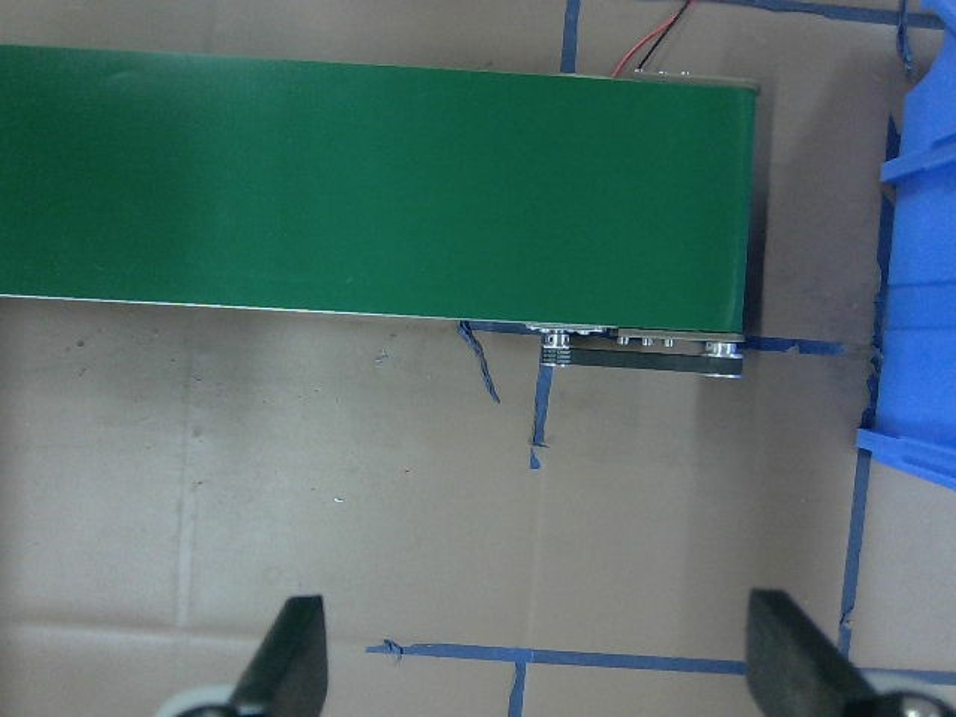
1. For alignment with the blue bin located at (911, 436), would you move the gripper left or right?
Right.
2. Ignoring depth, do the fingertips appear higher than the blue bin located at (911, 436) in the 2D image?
No.
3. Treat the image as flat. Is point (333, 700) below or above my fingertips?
Below.
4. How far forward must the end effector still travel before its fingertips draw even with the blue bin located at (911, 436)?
29 cm.
